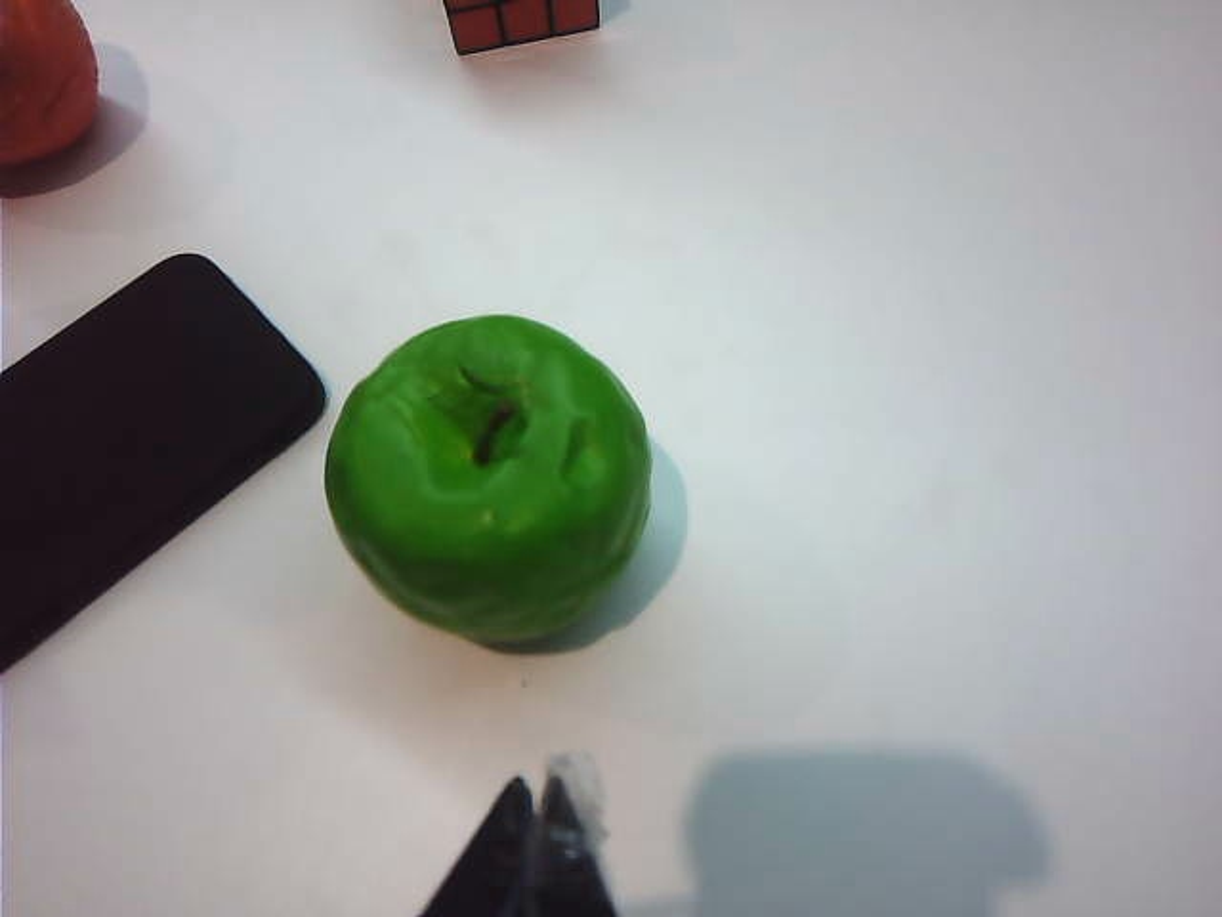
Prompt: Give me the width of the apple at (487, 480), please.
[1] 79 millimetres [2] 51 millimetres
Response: [1]

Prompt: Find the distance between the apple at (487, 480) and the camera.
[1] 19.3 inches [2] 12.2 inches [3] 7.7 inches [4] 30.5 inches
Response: [3]

